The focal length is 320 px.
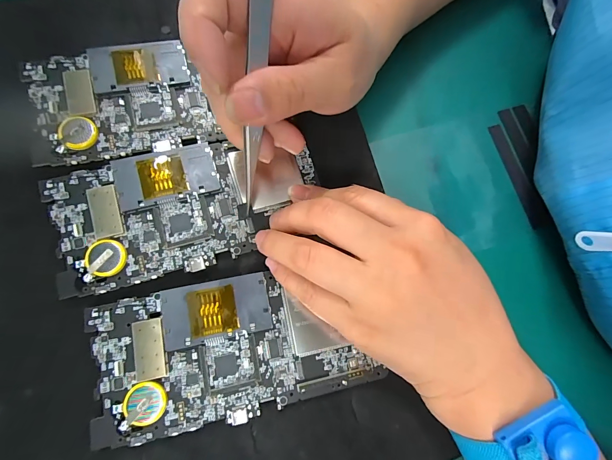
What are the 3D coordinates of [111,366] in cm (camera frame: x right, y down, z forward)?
(-10.0, 7.0, 16.4)

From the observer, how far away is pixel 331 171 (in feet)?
0.702

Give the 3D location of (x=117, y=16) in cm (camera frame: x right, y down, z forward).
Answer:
(-13.0, -14.7, 21.9)

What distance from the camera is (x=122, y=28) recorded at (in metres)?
0.218

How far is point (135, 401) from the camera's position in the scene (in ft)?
0.523

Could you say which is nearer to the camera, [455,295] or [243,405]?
[455,295]

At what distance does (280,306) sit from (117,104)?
0.159 metres

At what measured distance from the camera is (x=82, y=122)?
0.614 ft

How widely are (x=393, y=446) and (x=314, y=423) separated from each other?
0.048 meters

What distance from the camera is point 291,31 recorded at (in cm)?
13.7

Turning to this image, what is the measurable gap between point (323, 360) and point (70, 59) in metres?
0.238

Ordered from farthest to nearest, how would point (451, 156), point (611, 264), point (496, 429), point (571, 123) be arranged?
point (451, 156) > point (571, 123) > point (611, 264) > point (496, 429)

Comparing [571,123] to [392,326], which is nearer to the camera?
[392,326]

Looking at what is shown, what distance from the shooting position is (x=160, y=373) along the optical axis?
0.538 ft

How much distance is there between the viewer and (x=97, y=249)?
0.572 ft

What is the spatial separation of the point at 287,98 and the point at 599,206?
0.171m

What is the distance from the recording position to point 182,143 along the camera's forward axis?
0.200 m

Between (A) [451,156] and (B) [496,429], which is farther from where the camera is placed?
(A) [451,156]

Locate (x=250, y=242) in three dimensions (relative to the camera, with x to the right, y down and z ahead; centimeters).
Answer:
(-3.4, 0.7, 19.3)

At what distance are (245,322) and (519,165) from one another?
21.7 centimetres

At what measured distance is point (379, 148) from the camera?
0.768 feet

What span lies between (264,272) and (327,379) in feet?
0.227

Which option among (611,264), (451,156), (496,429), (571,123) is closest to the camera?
(496,429)
